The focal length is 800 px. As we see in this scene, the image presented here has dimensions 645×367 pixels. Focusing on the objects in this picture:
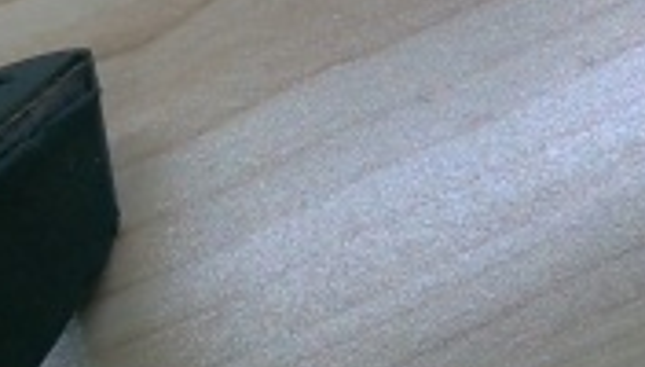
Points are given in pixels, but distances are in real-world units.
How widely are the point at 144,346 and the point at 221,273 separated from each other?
12 millimetres

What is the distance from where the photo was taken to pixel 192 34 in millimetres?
110

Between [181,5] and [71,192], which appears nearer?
[71,192]

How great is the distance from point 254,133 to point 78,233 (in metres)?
0.027

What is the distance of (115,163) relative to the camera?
0.106m

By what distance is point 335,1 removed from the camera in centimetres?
11.0

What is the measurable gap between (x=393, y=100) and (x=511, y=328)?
32mm

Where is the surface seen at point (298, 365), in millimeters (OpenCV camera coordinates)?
(-2, 21, 96)

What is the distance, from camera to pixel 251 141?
10.5 cm

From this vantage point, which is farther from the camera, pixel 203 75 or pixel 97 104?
pixel 203 75

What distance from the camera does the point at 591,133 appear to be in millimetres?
100

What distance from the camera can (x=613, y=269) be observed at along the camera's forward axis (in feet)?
0.311

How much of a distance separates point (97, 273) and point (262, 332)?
21mm

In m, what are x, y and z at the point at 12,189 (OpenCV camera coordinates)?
(-0.027, 0.000, 0.075)

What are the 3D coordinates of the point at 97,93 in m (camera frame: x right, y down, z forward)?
(-0.023, -0.010, 0.087)

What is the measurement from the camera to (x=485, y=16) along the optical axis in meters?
0.106

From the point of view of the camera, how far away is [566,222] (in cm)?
9.7

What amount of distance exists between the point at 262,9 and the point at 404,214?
0.035 metres

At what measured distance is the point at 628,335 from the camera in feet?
0.303

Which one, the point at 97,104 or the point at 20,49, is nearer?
the point at 97,104
